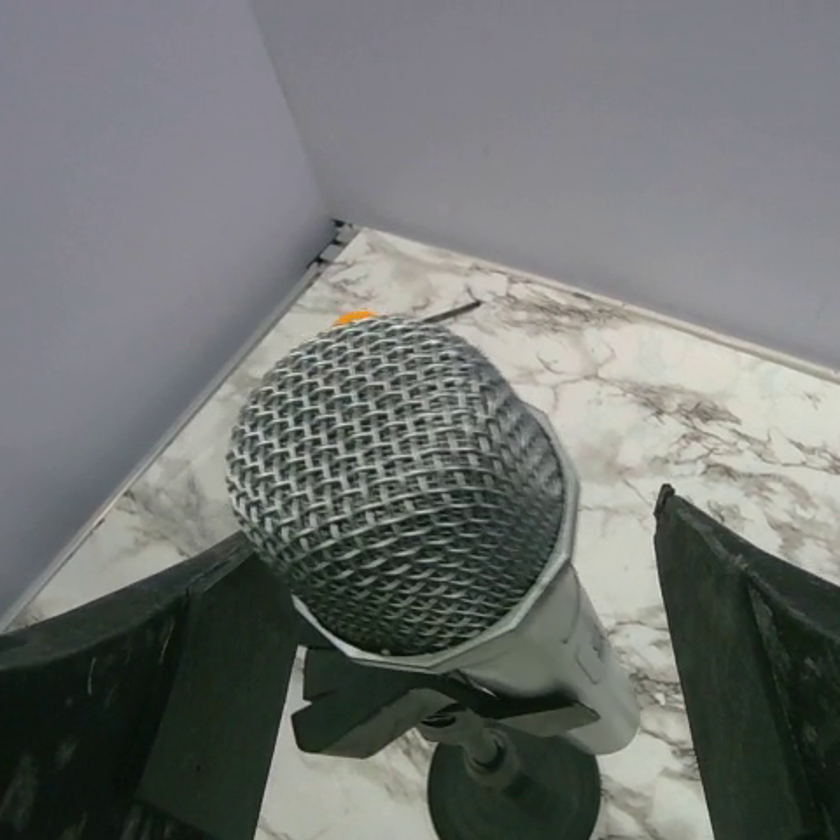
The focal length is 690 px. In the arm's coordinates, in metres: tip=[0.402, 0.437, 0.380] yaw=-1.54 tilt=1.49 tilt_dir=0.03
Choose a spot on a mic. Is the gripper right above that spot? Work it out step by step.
Mic: pixel (399, 489)
Going straight down, the gripper lands at: (548, 774)
Error right in the image ≈ -0.002 m
Error up in the image ≈ -0.029 m (as if seen from straight overhead; perspective puts the point's pixel above the landing spot)
Image right, in the arm's axes = (cos(yaw), sin(yaw)) = (cos(-1.54), sin(-1.54)) = (0.031, -1.000)
Image up, in the arm's axes = (-sin(yaw), cos(yaw)) = (1.000, 0.031)
Move = error right * image right + error up * image up = -0.002 * (0.031, -1.000) + (-0.029) * (1.000, 0.031) = (-0.029, 0.001) m
Target = tip + move = (0.402, 0.437) + (-0.029, 0.001) = (0.373, 0.438) m
Length of the move = sqrt((-0.029)^2 + 0.001^2) = 0.029 m
Lined up (within 0.02 m)? 0.029 >= 0.02, so no
